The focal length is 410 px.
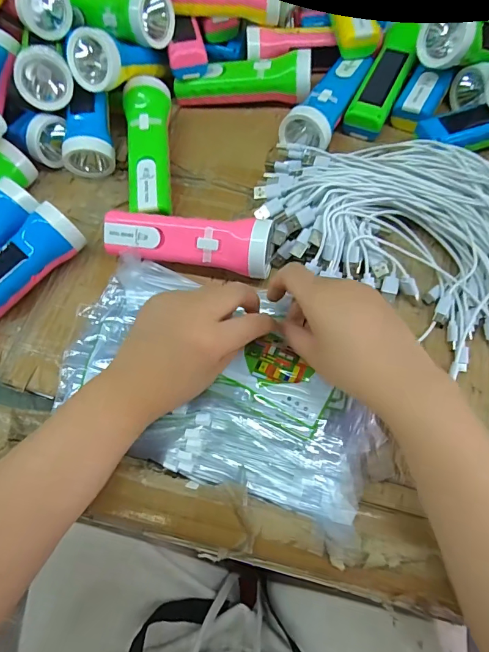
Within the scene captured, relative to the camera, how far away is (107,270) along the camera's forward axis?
40.6cm

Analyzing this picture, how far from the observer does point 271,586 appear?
426mm

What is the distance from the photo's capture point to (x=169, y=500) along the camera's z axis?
30.1 centimetres

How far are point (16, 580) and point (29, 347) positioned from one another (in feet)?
0.63

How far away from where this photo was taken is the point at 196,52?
0.46 metres

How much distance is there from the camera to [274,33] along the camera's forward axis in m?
0.48

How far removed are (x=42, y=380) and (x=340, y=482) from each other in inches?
10.41

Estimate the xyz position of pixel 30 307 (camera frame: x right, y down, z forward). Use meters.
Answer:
(-0.209, -0.018, 0.397)

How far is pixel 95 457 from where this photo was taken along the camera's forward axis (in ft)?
0.90

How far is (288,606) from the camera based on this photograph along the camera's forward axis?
39.2 cm

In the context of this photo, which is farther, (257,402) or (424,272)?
(424,272)

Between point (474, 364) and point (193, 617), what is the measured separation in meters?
0.33

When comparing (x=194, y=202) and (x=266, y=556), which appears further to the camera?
(x=194, y=202)

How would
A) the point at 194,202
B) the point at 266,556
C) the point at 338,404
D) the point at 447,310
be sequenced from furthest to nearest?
the point at 194,202 > the point at 447,310 > the point at 338,404 > the point at 266,556

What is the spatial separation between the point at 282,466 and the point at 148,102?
394 mm

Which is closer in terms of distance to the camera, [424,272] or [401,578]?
[401,578]

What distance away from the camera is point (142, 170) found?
41.3 centimetres

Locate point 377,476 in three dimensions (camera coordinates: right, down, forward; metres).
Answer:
(0.102, 0.116, 0.313)

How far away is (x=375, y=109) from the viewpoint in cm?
43.7

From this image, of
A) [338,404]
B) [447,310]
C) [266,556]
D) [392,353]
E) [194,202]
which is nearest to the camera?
[392,353]

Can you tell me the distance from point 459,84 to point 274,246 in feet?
0.98

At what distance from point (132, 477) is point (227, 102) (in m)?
0.43

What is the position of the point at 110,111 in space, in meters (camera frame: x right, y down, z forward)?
(-0.151, -0.243, 0.463)
